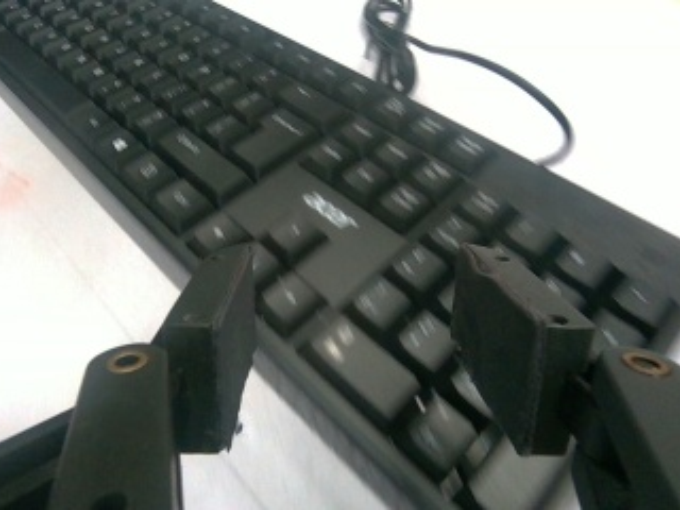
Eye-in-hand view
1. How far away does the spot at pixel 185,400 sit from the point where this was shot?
0.071 meters.
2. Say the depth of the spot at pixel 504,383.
0.082 meters.
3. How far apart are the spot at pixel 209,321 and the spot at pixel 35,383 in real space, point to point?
0.119 meters.
